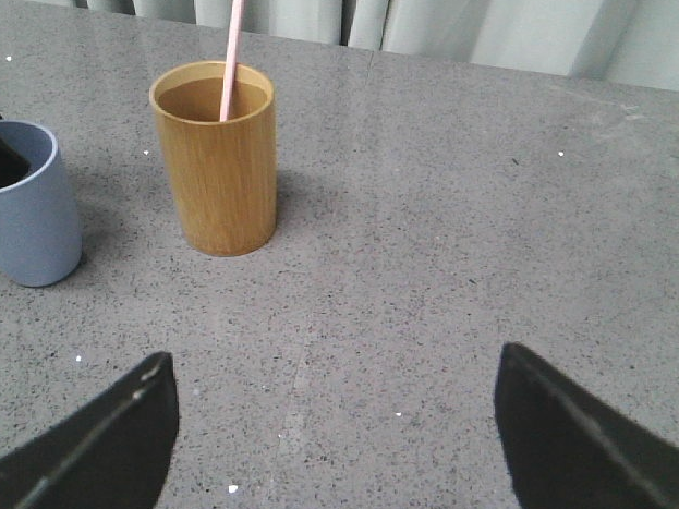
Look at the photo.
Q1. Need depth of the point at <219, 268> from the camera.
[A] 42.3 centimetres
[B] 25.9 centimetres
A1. [A]

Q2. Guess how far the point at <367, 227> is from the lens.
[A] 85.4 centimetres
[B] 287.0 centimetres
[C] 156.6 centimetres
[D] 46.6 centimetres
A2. [D]

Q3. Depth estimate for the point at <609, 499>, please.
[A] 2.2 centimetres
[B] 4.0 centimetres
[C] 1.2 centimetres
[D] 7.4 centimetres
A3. [D]

